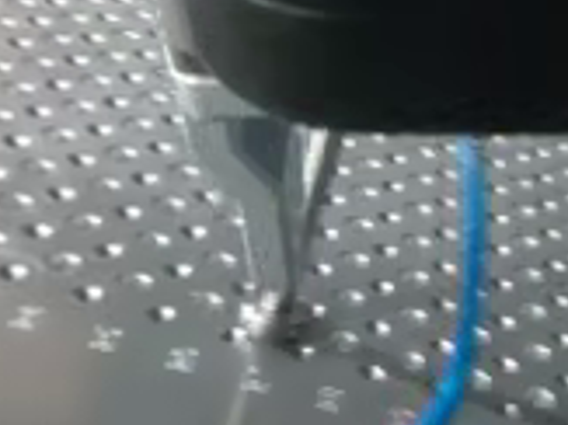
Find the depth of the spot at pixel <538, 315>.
Looks like 0.337 metres.
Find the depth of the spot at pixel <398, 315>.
Looks like 0.317 metres.
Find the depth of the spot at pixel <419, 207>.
Looks like 0.370 metres.
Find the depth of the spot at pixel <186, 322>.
Looks like 0.292 metres.
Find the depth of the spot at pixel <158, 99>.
Looks like 0.386 metres.
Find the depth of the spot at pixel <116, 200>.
Looks like 0.329 metres.
